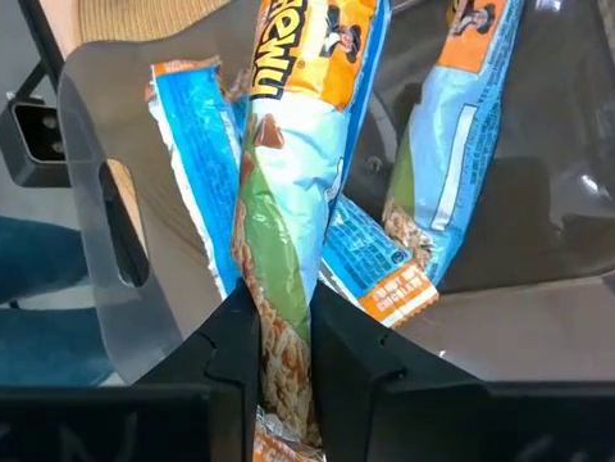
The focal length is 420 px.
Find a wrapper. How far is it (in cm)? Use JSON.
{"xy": [449, 140], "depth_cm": 14.1}
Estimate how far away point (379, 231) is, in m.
0.15
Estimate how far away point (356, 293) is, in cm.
14.5
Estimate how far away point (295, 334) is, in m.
0.09
